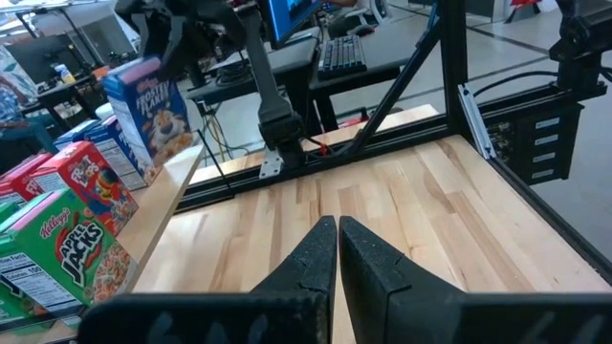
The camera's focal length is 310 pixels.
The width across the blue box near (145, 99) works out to 3 inches.
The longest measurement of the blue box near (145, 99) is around 5 inches.
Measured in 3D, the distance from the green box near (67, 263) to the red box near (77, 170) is 7 inches.
